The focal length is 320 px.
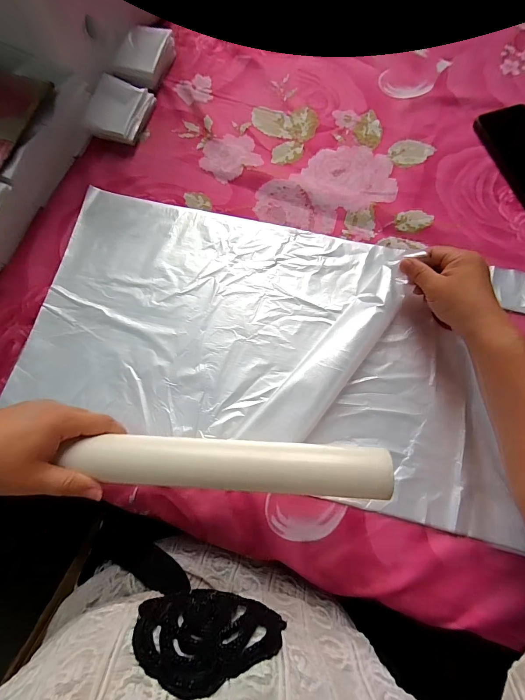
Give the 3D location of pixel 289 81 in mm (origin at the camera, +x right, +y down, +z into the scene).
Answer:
(41, -404, 482)

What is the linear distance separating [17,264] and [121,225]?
134mm

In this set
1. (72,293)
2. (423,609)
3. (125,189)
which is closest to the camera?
(423,609)

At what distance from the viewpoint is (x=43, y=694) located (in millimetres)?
171

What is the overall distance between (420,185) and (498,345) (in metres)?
0.27

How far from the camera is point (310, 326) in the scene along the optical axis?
1.245 ft

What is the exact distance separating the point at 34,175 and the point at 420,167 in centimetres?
50.2

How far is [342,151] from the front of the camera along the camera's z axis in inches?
17.67

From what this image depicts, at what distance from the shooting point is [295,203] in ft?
1.40

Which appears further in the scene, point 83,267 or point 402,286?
point 83,267

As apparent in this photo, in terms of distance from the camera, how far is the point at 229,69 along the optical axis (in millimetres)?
491

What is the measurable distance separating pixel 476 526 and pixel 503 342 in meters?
0.19

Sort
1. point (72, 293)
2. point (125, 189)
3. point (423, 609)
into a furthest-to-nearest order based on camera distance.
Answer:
point (125, 189) > point (72, 293) > point (423, 609)

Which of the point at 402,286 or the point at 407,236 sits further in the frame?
the point at 407,236

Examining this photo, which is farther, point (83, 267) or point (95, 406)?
point (83, 267)

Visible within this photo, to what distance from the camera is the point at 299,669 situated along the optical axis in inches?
7.95

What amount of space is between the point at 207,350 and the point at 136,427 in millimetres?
113

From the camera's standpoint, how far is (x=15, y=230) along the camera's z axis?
0.40 m

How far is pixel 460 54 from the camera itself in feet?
1.61

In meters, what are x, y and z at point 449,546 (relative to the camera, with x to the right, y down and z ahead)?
(0.185, 0.195, 0.317)

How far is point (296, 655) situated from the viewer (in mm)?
213

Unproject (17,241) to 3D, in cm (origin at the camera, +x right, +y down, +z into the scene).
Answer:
(-31.1, -13.8, 40.7)

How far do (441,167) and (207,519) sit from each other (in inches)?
20.89
